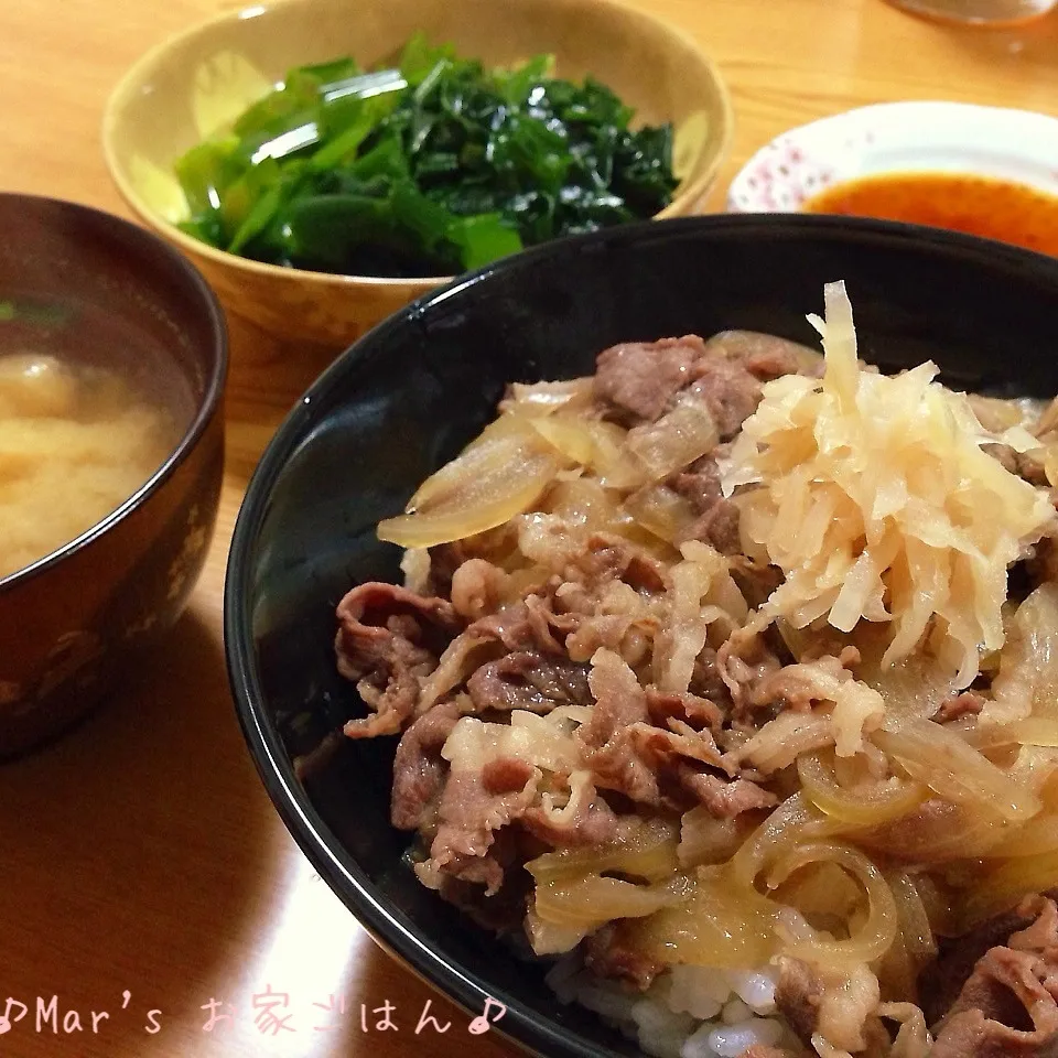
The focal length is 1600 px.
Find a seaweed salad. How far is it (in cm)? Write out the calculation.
Position in the image: (423, 166)
Opposite edges: (181, 184), (670, 149)
Size in pixels = √((670 - 181)² + (184 - 149)²) = 490 px
Actual size ≈ 11.8 cm
Depth = focal length × actual size / size in pixels = 1600 × 11.8 / 490 = 38.5 cm
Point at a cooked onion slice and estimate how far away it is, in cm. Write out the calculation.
Position in the image: (477, 488)
Opposite edges: (380, 539), (546, 444)
Size in pixels = √((546 - 380)² + (539 - 444)²) = 191 px
Actual size ≈ 3.3 cm
Depth = focal length × actual size / size in pixels = 1600 × 3.3 / 191 = 27.6 cm
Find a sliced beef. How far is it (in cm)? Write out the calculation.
Position in the image: (390, 650)
Opposite edges: (370, 736), (402, 587)
Size in pixels = √((402 - 370)² + (736 - 587)²) = 152 px
Actual size ≈ 2.5 cm
Depth = focal length × actual size / size in pixels = 1600 × 2.5 / 152 = 26.3 cm
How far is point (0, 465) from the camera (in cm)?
28.8
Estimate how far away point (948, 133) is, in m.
0.420
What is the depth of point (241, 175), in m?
0.379
